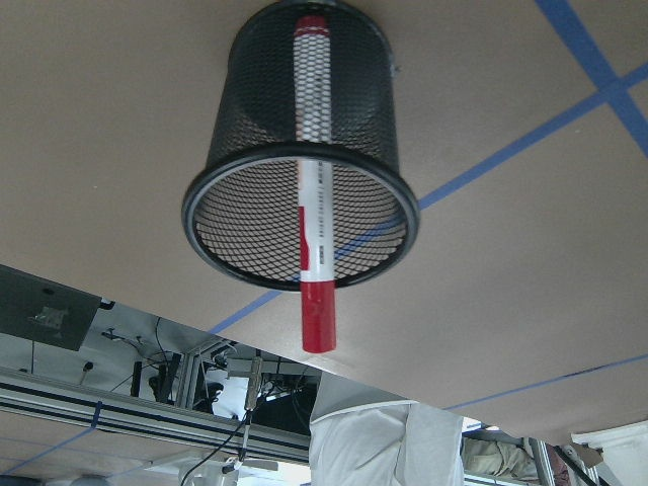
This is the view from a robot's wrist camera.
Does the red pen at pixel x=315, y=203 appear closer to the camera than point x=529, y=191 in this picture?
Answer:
Yes
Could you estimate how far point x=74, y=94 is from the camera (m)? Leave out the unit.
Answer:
0.266
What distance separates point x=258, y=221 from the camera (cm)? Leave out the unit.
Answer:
23.5
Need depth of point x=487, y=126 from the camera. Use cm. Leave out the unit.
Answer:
27.6
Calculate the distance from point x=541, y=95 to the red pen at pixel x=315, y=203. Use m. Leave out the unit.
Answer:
0.148
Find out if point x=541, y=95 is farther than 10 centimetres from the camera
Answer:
Yes
